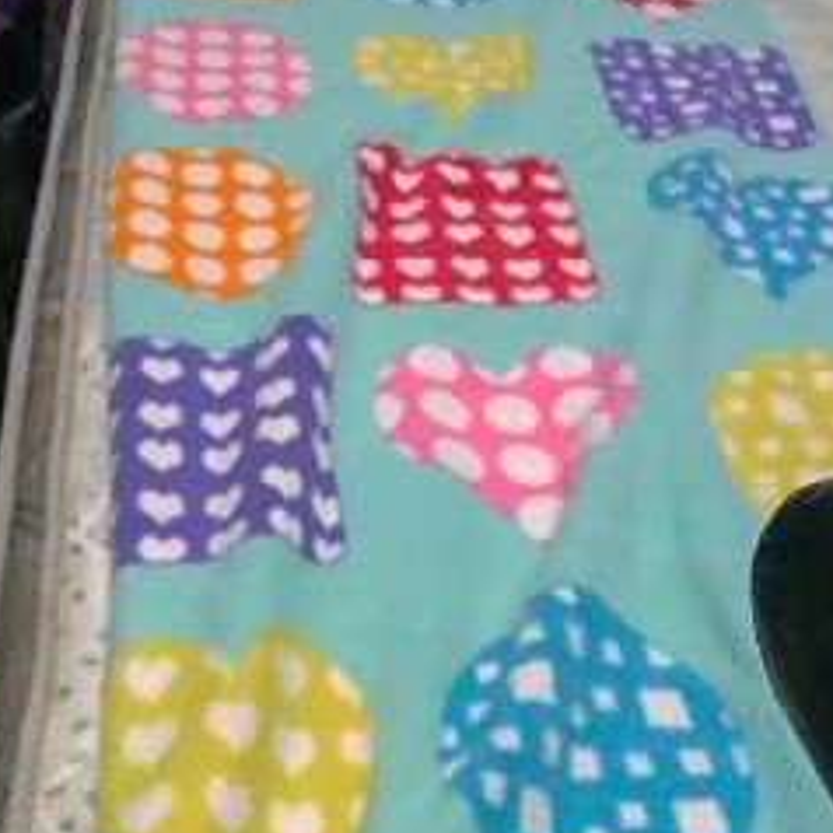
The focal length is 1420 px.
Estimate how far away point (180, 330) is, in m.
0.694
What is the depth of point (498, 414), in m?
0.669
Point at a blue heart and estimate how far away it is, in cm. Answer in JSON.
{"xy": [775, 225], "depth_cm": 81.4}
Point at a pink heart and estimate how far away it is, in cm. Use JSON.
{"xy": [519, 428], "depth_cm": 66.1}
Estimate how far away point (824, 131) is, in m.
0.908
